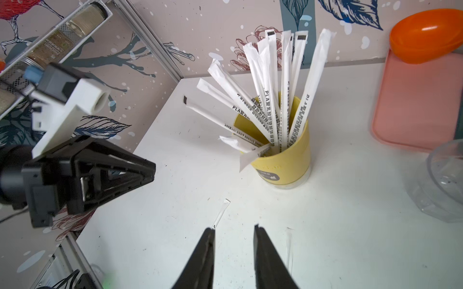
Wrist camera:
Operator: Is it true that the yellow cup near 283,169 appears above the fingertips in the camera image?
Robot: Yes.
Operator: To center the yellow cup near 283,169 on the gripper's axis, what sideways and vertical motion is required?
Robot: It's 0.076 meters right and 0.055 meters down.
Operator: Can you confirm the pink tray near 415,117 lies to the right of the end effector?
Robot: yes
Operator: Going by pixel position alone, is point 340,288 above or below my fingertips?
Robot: In the camera image, point 340,288 is below the fingertips.
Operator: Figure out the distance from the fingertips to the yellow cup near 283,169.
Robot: Estimated at 0.170 meters.
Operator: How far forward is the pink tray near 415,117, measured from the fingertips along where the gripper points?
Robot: The pink tray near 415,117: 0.228 meters.
